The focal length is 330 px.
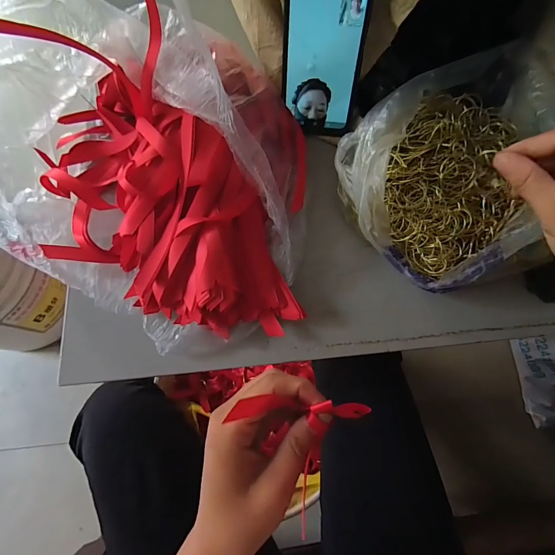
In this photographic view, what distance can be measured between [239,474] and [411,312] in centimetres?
22.9

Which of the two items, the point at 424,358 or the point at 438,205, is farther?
the point at 424,358

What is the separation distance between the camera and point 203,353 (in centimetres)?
31.4

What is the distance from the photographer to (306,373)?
54.2cm

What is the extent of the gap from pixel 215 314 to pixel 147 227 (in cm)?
9.9

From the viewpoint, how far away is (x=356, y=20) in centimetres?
30.1

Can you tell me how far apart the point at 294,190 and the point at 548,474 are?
944 mm

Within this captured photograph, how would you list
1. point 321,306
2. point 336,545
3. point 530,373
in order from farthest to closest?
point 530,373 > point 336,545 > point 321,306

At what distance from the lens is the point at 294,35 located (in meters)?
0.317

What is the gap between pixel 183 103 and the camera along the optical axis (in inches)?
11.04

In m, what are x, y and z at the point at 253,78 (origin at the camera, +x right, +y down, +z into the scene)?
(-0.026, -0.211, 0.345)

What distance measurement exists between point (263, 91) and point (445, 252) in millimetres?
241

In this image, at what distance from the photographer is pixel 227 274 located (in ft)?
0.959

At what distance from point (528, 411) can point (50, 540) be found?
1.252 metres

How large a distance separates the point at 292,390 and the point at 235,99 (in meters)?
0.265

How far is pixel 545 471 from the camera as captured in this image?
2.626 feet

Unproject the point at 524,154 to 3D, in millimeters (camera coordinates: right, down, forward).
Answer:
(166, -83, 219)

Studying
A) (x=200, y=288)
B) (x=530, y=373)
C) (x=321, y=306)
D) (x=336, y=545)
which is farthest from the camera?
(x=530, y=373)

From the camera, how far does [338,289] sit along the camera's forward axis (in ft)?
1.126

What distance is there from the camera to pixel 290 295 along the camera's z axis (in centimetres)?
31.6

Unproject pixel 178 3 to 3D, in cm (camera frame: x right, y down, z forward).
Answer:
(-7.3, -20.0, 23.4)

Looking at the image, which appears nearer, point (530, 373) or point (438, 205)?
point (438, 205)

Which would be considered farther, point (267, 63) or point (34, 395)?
point (34, 395)
